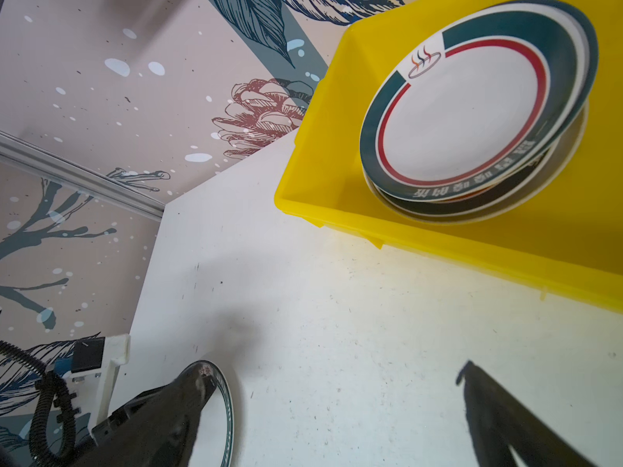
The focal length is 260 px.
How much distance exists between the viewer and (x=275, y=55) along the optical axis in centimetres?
41.3

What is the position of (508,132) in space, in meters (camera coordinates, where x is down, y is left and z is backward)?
(-0.073, -0.152, -0.188)

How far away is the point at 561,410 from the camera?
0.578 ft

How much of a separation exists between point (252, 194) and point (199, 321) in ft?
0.771

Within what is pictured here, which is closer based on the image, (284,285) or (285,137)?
(284,285)

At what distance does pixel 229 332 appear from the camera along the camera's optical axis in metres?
0.429

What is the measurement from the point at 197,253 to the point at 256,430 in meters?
0.350

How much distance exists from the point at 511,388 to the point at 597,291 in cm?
12.1

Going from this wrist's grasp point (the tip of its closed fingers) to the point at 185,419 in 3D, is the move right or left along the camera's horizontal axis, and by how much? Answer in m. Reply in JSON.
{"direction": "left", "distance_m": 0.046}

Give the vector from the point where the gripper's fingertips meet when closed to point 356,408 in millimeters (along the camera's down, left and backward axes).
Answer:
(119, -40, -175)

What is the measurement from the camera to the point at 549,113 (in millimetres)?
164

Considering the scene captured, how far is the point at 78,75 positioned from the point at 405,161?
0.558 metres

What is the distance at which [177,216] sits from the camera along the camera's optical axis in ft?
2.303

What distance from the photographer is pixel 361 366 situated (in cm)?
28.0

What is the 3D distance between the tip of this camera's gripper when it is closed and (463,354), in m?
0.190

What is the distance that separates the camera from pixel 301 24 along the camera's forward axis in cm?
37.4

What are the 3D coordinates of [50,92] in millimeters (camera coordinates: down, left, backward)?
(-234, 457, -502)

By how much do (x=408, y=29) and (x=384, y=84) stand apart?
6.8cm

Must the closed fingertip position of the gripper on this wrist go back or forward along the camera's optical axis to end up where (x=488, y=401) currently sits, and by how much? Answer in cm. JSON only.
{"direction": "back", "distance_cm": 2.0}

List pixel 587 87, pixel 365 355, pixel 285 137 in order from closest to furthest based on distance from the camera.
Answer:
pixel 587 87 < pixel 365 355 < pixel 285 137

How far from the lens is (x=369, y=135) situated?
28.3 cm

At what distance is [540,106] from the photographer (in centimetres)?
17.3

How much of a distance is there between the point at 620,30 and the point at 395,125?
0.643ft

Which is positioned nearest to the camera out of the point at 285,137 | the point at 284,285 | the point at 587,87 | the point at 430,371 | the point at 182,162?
the point at 587,87

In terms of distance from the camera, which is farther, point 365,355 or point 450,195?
point 365,355

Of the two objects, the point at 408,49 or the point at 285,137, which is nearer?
the point at 408,49

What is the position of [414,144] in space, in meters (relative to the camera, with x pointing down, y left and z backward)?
(-0.083, -0.103, -0.252)
